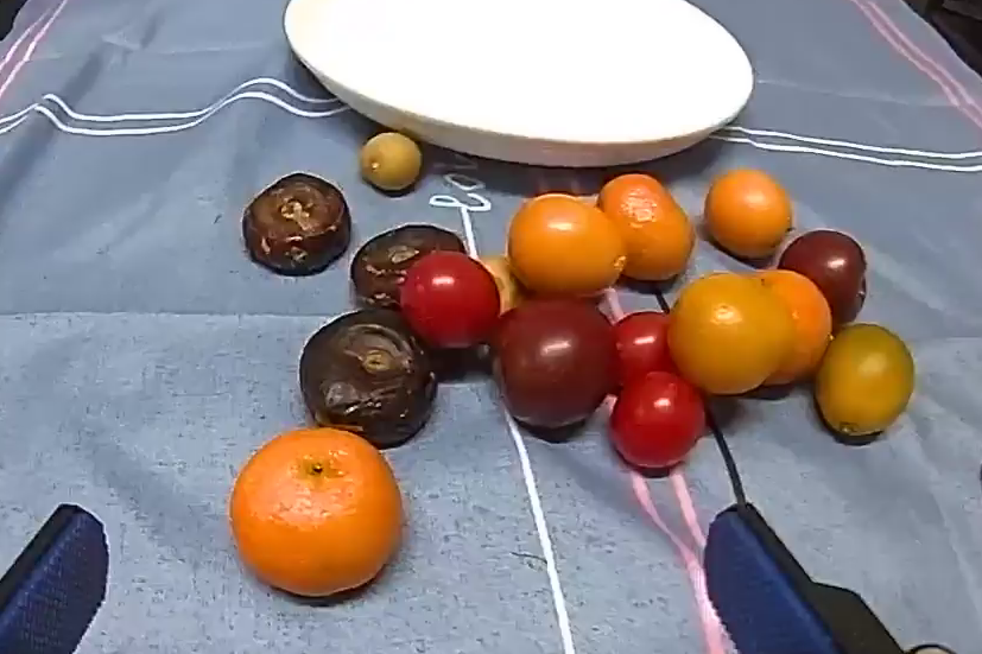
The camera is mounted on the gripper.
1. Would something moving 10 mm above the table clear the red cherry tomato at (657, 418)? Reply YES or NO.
NO
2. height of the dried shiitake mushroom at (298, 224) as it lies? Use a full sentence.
In this pose, the height of the dried shiitake mushroom at (298, 224) is 17 mm.
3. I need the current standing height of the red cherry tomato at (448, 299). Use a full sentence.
As it sits, the red cherry tomato at (448, 299) is 36 mm tall.
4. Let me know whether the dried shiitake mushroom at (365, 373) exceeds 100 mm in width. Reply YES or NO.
NO
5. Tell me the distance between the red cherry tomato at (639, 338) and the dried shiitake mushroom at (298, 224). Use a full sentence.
The vector from the red cherry tomato at (639, 338) to the dried shiitake mushroom at (298, 224) has a length of 131 mm.
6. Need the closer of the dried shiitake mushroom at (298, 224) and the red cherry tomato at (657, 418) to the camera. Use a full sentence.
Depth-wise, of the dried shiitake mushroom at (298, 224) and the red cherry tomato at (657, 418), the nearer is the red cherry tomato.
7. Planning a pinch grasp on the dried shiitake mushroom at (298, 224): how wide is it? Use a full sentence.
The dried shiitake mushroom at (298, 224) is approximately 42 mm in width.
